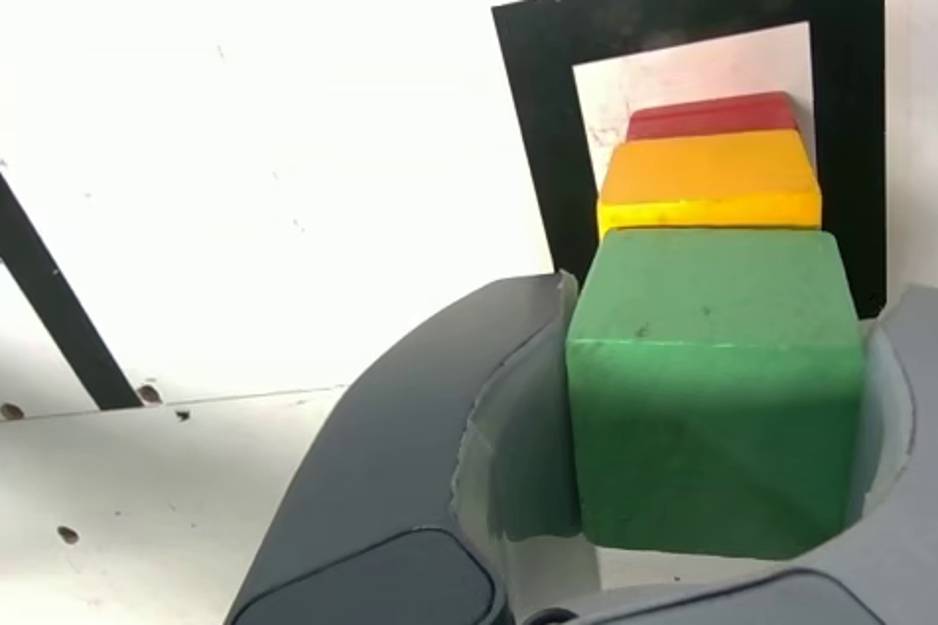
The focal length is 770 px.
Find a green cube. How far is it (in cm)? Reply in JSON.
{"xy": [714, 338], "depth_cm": 10.3}
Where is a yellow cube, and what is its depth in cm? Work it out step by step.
Pixel: (732, 180)
Edges: (604, 184), (815, 178)
Span in the image = sqrt((815 - 604)^2 + (184 - 178)^2) = 211 px
Physical span ≈ 3.9 cm
Depth = focal length * physical span / span in the image = 770 * 3.9 / 211 = 14.2 cm
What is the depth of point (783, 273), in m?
0.117
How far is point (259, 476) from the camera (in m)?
0.303
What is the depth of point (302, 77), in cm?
21.6
